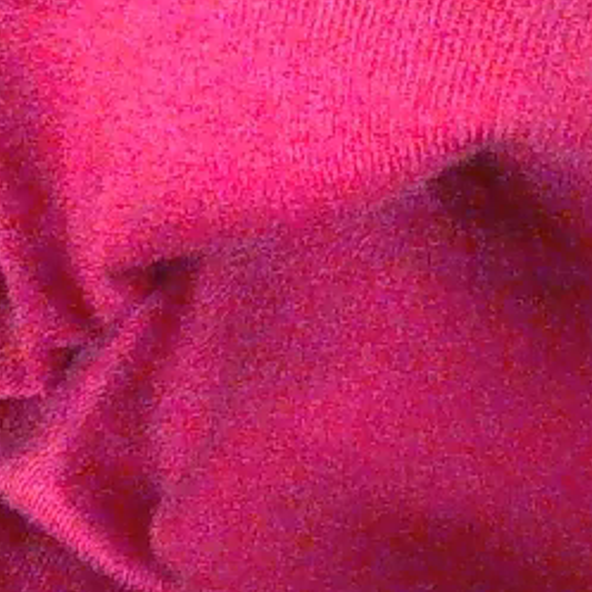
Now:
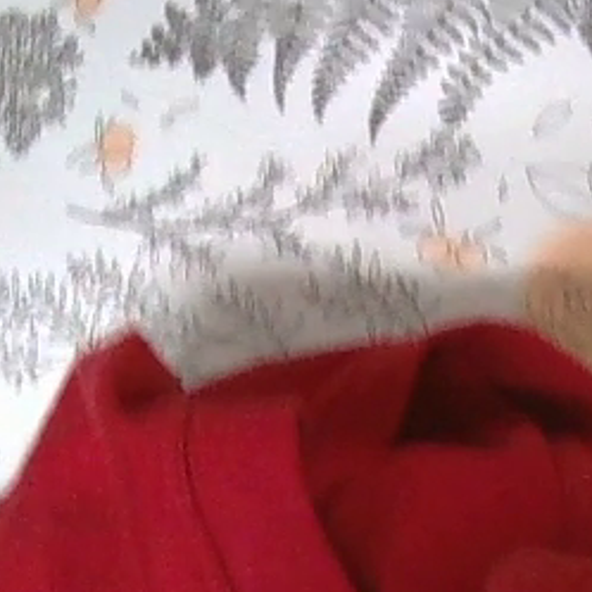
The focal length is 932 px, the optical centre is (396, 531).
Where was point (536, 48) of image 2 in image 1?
out of view
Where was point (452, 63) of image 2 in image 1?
out of view
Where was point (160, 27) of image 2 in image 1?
out of view
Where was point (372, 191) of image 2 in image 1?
out of view
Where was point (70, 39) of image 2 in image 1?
out of view
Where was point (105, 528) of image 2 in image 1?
out of view
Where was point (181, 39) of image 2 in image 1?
out of view
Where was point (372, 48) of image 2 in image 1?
out of view
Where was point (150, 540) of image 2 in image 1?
out of view
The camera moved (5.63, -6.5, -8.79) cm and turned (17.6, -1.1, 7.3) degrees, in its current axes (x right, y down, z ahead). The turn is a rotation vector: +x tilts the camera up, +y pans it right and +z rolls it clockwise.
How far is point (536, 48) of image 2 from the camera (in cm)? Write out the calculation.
In image 1: out of view, so can't triangulate
Depth ≈ 26.2 cm
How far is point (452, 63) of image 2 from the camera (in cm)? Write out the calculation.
In image 1: out of view, so can't triangulate
Depth ≈ 26.5 cm
